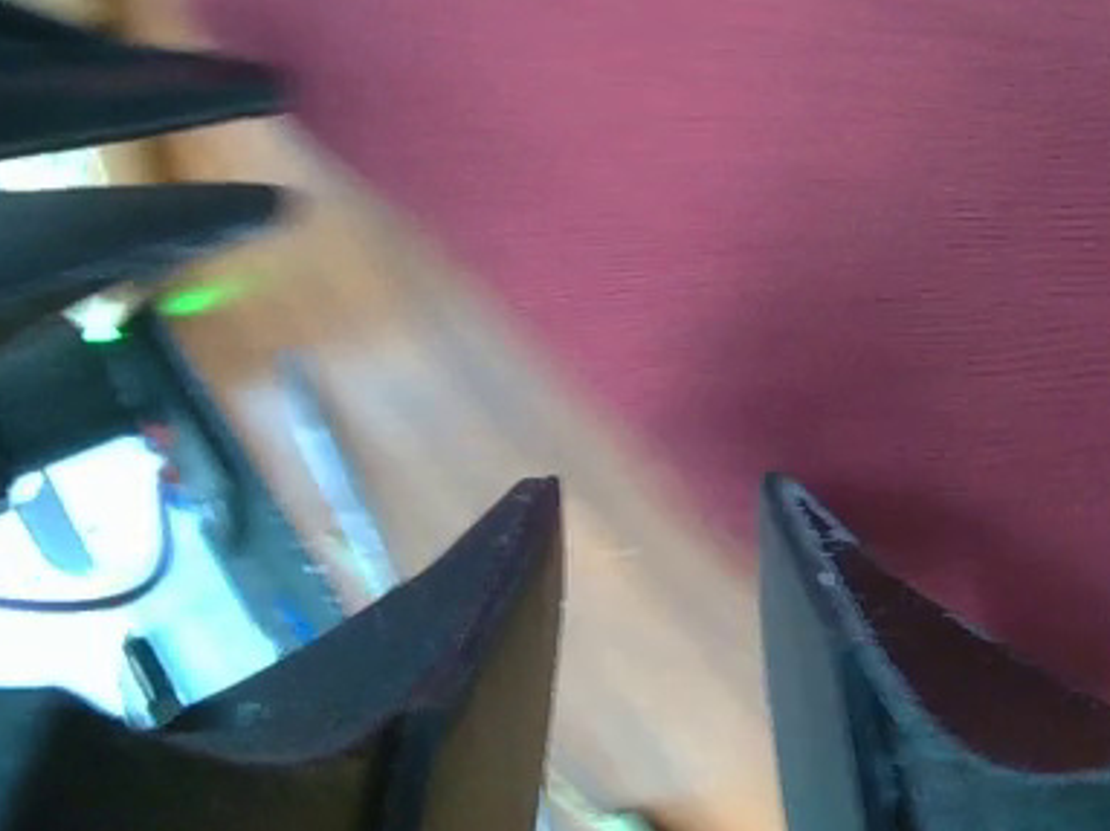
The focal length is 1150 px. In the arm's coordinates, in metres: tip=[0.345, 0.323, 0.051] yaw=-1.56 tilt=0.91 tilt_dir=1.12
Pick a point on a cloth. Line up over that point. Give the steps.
Cloth: at (986, 82)
Spot straight below the gripper: (791, 430)
Error right in the picture ≈ 0.025 m
Error up in the picture ≈ 0.056 m
Picture right, in the arm's axes = (cos(yaw), sin(yaw)) = (cos(-1.56), sin(-1.56)) = (0.011, -1.000)
Picture up, in the arm's axes = (-sin(yaw), cos(yaw)) = (1.000, 0.011)
Move = error right * picture right + error up * picture up = 0.025 * (0.011, -1.000) + 0.056 * (1.000, 0.011) = (0.056, -0.024) m
New position = tip + move = (0.345, 0.323) + (0.056, -0.024) = (0.401, 0.299) m
Distance to move = sqrt(0.056^2 + (-0.024)^2) = 0.061 m
Lined up before moving (within 0.02 m)? 0.061 >= 0.02, so no
